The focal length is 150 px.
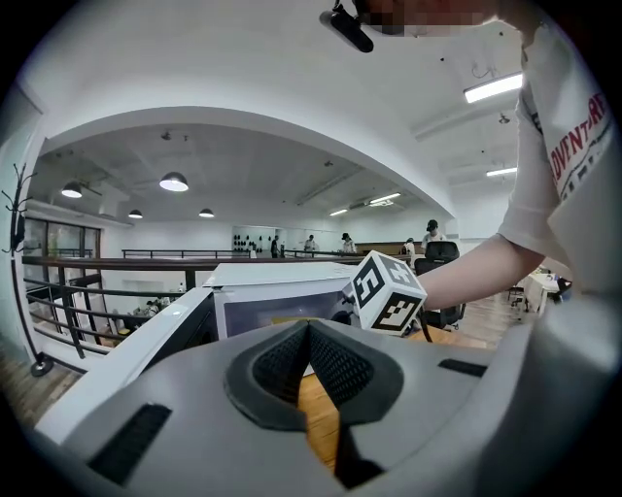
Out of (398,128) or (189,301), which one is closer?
(189,301)

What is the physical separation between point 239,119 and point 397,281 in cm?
148.0

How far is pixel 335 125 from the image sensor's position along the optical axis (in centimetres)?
122.3

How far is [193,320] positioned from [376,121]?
2603 millimetres

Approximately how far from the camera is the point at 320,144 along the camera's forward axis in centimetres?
126.7

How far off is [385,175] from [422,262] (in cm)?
127.7

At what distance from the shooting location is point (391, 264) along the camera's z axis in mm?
178

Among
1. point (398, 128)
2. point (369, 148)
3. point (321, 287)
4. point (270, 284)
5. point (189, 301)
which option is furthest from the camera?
point (398, 128)

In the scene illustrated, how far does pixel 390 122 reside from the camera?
1.763 metres

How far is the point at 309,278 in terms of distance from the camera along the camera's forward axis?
285 mm

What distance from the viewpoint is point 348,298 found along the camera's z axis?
207 millimetres

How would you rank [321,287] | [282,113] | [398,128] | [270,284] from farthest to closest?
[398,128]
[282,113]
[321,287]
[270,284]

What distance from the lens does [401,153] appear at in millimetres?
1825

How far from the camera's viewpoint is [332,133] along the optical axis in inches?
47.04

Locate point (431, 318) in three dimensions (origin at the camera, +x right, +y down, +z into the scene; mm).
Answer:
(1163, 673, 1082)

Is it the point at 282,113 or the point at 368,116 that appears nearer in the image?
the point at 282,113

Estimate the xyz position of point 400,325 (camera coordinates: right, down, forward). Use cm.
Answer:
(11.2, 9.6, 15.2)

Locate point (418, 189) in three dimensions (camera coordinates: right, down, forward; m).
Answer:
(1.827, -0.995, 2.050)

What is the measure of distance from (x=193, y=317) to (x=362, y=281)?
0.655 feet

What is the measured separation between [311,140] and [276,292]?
1480mm

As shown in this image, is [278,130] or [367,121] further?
[367,121]

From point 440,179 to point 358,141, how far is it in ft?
10.268

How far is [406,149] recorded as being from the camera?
192.7 centimetres
